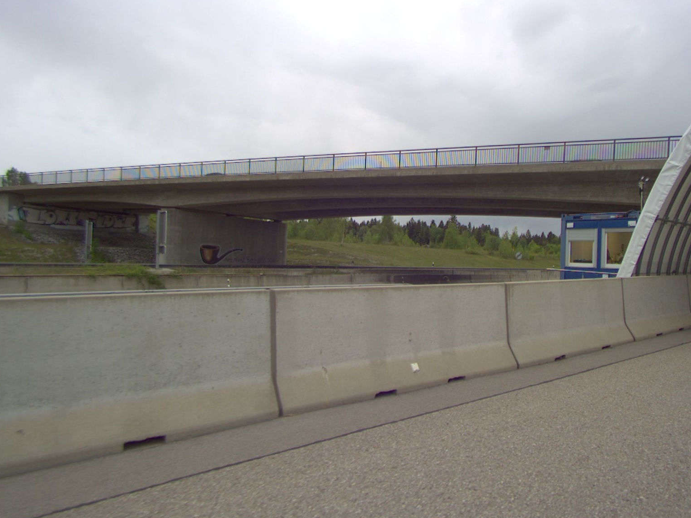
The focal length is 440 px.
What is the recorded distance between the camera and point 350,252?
2695 inches

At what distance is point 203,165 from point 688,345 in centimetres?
3581

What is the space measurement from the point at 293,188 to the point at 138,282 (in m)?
16.1

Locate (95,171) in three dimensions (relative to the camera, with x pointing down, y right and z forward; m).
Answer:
(-8.06, -23.74, 44.24)

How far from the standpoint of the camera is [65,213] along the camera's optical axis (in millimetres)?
56062

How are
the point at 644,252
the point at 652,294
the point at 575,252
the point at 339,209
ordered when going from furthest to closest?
1. the point at 339,209
2. the point at 575,252
3. the point at 644,252
4. the point at 652,294

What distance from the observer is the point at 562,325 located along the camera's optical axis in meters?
6.90

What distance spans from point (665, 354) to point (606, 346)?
0.86 metres

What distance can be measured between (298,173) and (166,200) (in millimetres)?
16216

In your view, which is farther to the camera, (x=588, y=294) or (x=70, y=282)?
(x=70, y=282)

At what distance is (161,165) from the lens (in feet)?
130

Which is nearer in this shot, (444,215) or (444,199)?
(444,199)

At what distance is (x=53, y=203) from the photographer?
55159 millimetres

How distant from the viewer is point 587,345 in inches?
277

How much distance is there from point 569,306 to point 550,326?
0.61 m

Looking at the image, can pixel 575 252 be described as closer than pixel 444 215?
Yes

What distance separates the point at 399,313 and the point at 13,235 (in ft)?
186

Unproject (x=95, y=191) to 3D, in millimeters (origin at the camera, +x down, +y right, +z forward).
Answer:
(-6584, -25242, 46931)

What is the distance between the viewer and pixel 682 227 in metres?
11.0

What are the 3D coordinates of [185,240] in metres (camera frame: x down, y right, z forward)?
(-1.65, -14.78, 42.40)

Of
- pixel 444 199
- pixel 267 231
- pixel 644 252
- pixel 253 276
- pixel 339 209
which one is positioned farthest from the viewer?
pixel 267 231

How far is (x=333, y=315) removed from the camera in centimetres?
470

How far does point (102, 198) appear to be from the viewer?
153ft
